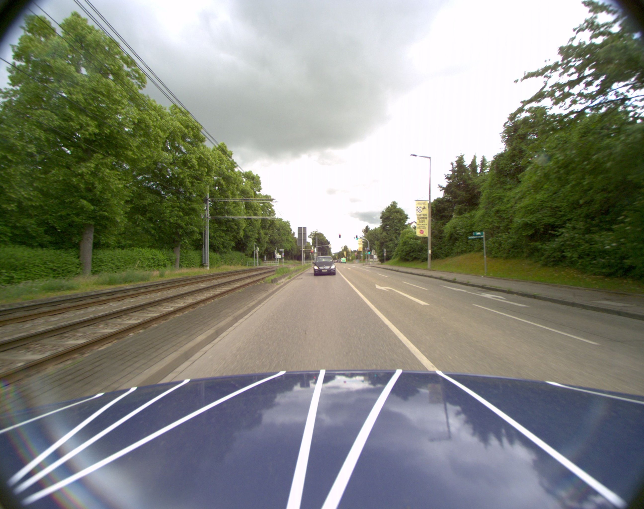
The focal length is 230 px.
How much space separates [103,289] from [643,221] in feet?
72.0

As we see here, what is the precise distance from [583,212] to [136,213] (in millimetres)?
28256

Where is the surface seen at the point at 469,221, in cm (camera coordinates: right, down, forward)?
(1344, -322, 2073)

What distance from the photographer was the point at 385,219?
46285mm

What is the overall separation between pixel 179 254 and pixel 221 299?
599 inches

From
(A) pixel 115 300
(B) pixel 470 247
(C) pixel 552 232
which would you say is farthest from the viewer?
(B) pixel 470 247

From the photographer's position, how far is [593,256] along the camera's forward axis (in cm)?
977

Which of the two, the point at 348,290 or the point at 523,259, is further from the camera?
the point at 523,259

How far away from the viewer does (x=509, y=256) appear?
49.0ft

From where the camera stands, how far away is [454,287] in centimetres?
1201

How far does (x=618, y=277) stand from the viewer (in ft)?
28.7

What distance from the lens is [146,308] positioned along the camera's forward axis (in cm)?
710

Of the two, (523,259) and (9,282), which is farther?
(523,259)

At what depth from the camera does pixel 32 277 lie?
10303 millimetres

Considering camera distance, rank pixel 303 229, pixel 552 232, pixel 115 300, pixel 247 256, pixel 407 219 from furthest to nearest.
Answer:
pixel 407 219
pixel 247 256
pixel 303 229
pixel 552 232
pixel 115 300

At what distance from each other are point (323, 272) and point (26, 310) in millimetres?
14044

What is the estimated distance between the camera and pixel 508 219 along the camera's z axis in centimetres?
1619

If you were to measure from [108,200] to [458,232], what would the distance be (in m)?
25.6

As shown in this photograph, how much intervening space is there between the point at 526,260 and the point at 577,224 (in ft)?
11.5

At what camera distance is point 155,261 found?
1778 cm

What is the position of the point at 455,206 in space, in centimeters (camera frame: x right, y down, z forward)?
(1413, -543, 2413)

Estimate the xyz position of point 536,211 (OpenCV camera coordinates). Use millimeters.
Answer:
(11819, -2523, 12516)
